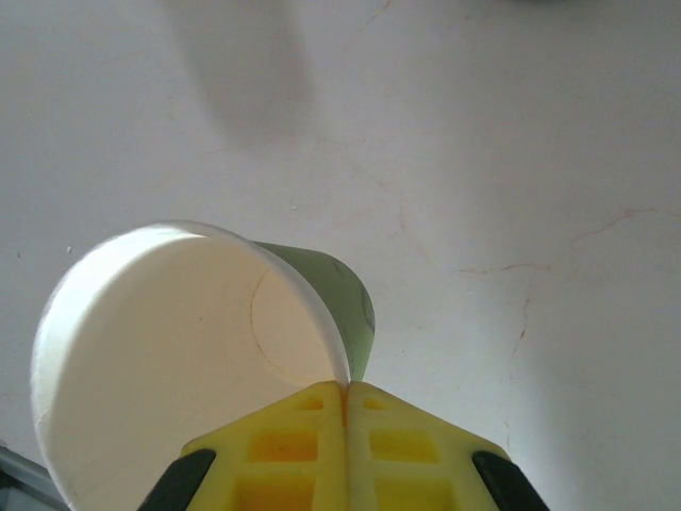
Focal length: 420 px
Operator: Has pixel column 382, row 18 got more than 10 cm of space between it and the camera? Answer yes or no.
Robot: yes
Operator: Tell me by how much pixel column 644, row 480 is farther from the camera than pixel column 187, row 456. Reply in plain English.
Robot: I'd say 13.5 cm.
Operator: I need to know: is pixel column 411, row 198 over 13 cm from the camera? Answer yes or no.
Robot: yes
